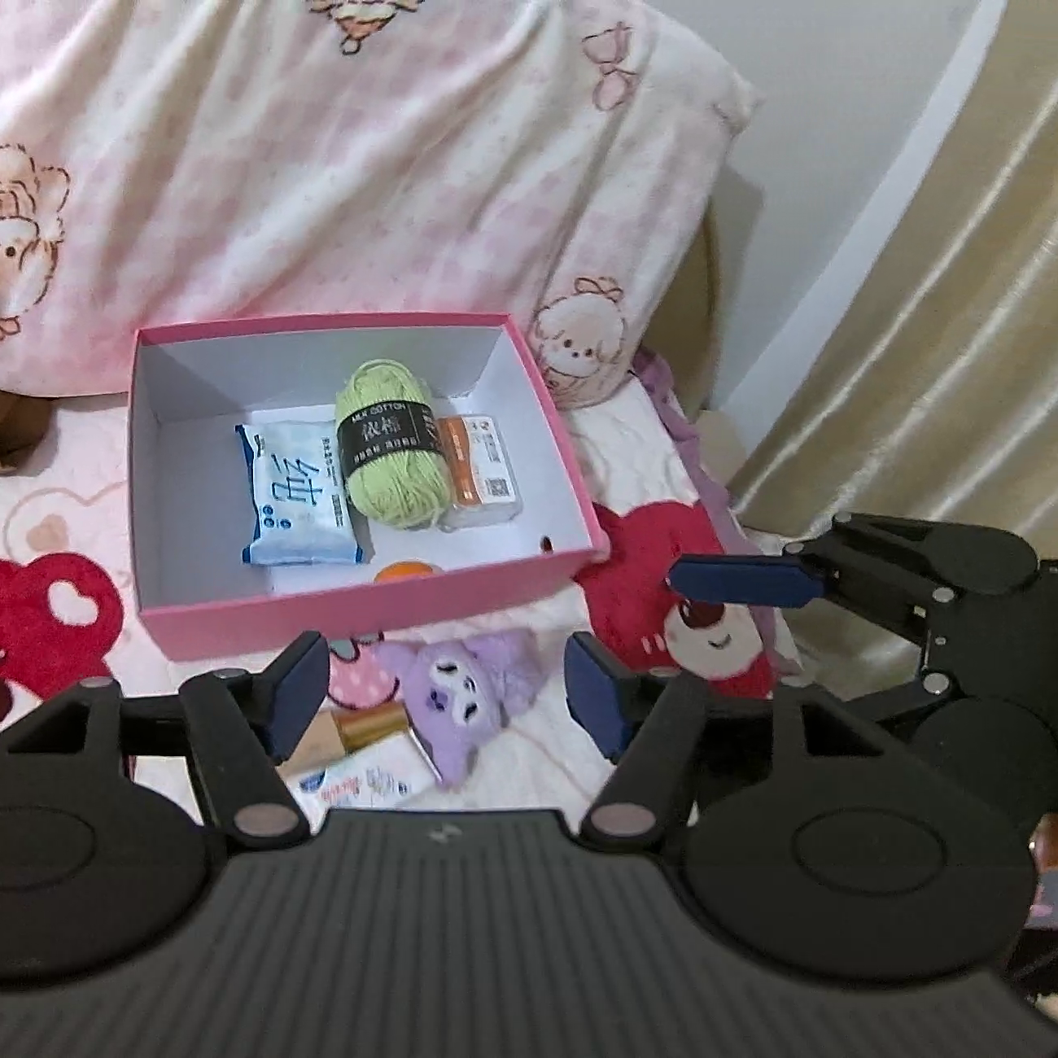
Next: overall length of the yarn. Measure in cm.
12.9 centimeters
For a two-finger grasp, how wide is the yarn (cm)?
7.0 centimeters
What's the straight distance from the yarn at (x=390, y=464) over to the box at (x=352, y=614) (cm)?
10.7 centimeters
